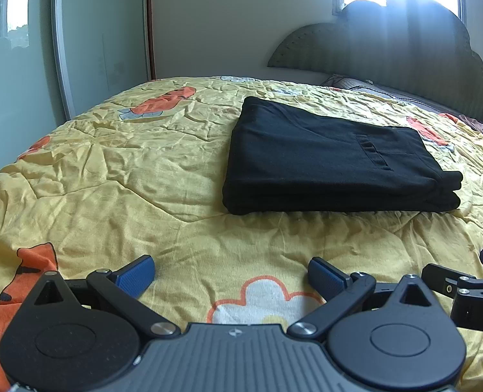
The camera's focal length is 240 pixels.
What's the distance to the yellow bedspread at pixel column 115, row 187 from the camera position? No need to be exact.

Approximately 8 in

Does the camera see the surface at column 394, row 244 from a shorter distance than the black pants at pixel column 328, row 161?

Yes

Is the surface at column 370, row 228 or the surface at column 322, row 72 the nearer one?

The surface at column 370, row 228

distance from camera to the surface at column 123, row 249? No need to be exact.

Approximately 6 in

